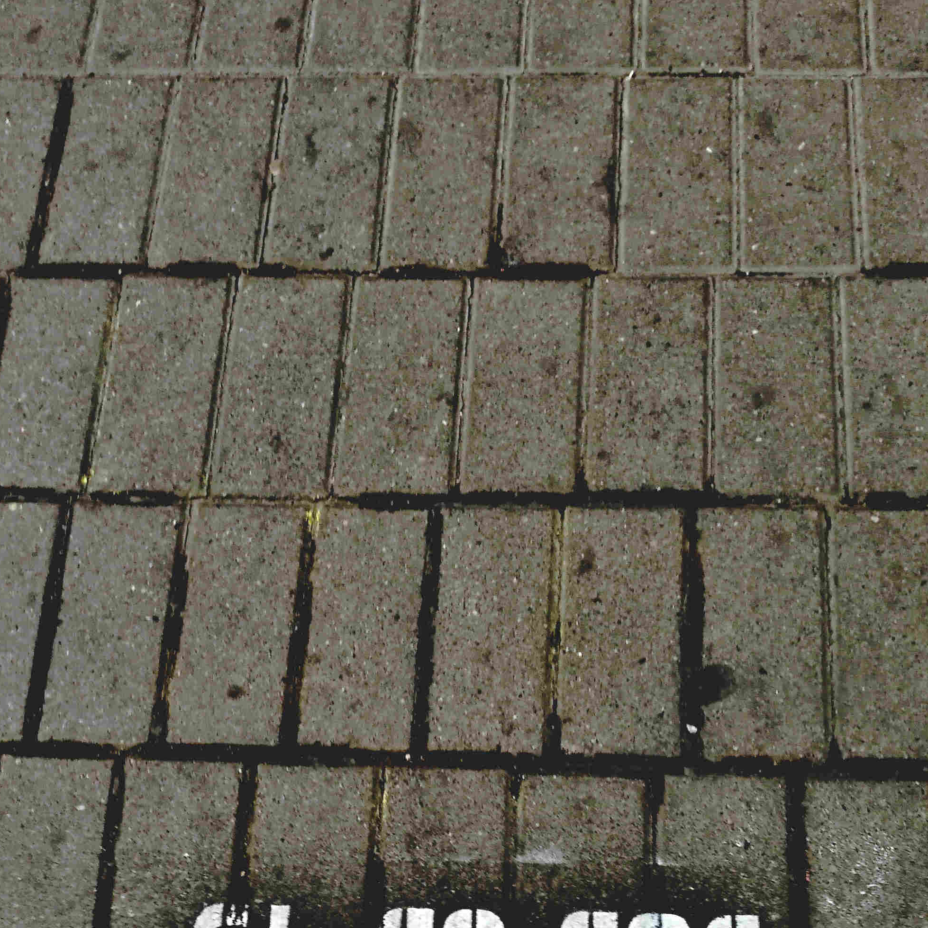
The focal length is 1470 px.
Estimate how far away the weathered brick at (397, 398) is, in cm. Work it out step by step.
Opposite edges: (405, 281), (389, 490)
Real size ≈ 18.1 cm
Size in the image = √((405 − 389)² + (490 − 281)²) = 210 px
Depth = focal length × real size ÷ size in the image = 1470 × 18.1 ÷ 210 = 126.7 cm
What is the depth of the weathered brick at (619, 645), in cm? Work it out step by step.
Opposite edges: (621, 510), (618, 752)
Real size ≈ 19.8 cm
Size in the image = √((621 − 618)² + (752 − 510)²) = 242 px
Depth = focal length × real size ÷ size in the image = 1470 × 19.8 ÷ 242 = 120.3 cm
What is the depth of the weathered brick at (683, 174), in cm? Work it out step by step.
Opposite edges: (677, 79), (677, 266)
Real size ≈ 17.3 cm
Size in the image = 266 − 79 = 187 px
Depth = focal length × real size ÷ size in the image = 1470 × 17.3 ÷ 187 = 136.0 cm
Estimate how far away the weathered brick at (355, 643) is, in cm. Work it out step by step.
Opposite edges: (371, 510), (353, 746)
Real size ≈ 19.0 cm
Size in the image = √((371 − 353)² + (746 − 510)²) = 237 px
Depth = focal length × real size ÷ size in the image = 1470 × 19.0 ÷ 237 = 117.8 cm
